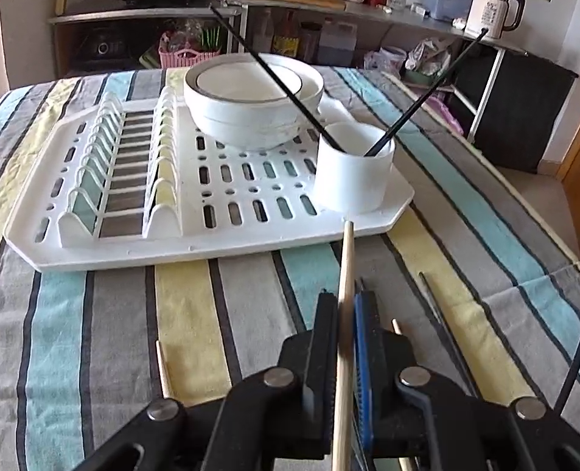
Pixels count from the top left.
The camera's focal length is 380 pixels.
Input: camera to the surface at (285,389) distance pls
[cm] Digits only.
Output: 8
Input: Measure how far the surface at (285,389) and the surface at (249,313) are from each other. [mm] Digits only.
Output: 190
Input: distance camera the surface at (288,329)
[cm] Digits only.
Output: 26
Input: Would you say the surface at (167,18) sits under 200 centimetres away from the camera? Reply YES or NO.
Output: YES.
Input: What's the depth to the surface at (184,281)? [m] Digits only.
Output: 0.28
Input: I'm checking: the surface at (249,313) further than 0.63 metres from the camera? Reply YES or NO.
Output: NO.
